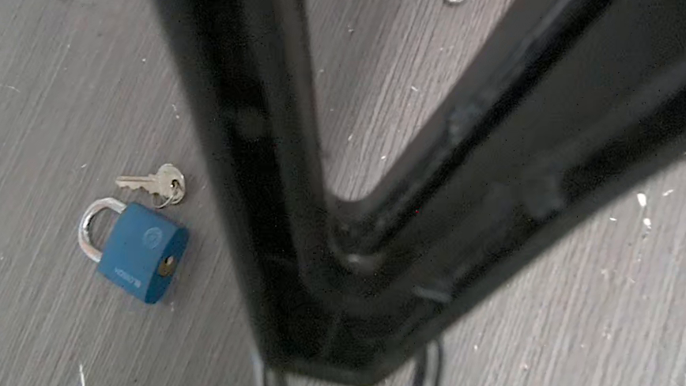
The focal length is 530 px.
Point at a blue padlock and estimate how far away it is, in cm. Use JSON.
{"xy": [145, 244], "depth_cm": 26.0}
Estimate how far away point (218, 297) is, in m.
0.255
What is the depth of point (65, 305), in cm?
28.5
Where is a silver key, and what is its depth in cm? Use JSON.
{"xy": [167, 181], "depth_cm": 27.6}
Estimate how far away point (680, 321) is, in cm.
19.2
